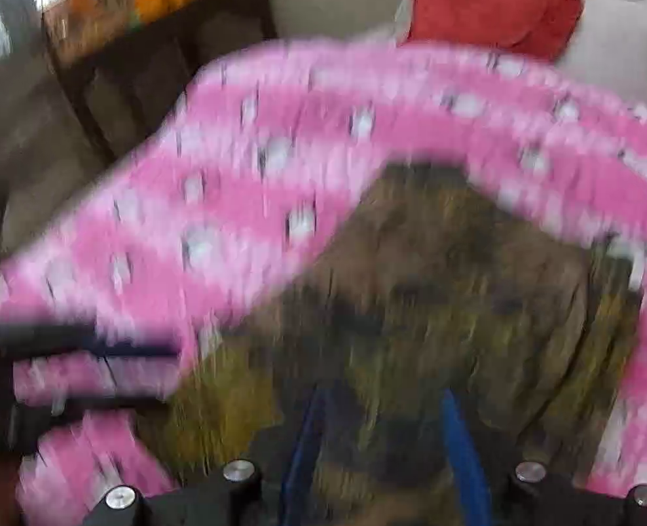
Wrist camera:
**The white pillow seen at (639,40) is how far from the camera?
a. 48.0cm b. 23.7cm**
a

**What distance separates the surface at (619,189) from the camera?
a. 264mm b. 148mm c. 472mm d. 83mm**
a

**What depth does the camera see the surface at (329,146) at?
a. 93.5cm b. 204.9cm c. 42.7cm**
c

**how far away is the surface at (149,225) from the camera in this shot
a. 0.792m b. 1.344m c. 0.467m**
c

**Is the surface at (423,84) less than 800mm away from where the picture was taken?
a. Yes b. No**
a

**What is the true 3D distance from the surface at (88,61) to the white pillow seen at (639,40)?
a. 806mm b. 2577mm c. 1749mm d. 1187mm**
c

